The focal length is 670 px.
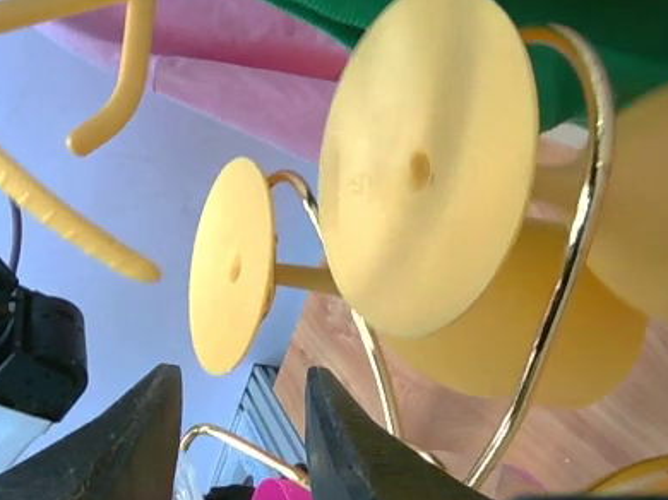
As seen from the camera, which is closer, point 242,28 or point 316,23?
point 316,23

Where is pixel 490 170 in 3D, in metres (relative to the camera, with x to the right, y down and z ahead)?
(0.029, -0.015, 0.130)

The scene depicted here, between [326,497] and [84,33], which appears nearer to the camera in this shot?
[326,497]

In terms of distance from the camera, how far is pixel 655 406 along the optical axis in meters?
0.46

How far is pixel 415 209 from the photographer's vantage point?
0.15 meters

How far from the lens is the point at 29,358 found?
0.44m

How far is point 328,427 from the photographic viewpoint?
10.5 cm

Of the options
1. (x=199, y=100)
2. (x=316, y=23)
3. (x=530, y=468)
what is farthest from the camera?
(x=530, y=468)

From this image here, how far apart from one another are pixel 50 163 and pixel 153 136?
12.7 centimetres

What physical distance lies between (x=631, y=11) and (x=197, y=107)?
0.33 meters

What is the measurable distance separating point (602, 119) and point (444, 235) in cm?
3.6

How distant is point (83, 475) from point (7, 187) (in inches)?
3.16

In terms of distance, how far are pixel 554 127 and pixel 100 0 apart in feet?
0.48

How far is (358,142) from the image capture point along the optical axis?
0.17m

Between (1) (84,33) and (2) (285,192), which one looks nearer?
(1) (84,33)

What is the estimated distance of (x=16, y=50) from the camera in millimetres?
710

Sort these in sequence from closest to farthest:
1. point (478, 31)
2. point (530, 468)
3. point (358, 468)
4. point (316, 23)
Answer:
point (358, 468) < point (478, 31) < point (316, 23) < point (530, 468)

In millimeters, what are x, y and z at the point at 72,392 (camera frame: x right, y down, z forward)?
(-192, 105, 468)

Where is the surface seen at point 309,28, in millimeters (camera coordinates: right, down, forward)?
(-20, -168, 520)

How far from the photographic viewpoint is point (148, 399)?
115mm

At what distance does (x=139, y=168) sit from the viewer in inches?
32.30

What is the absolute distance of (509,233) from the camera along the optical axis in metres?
0.12

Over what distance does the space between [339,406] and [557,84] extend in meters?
0.15
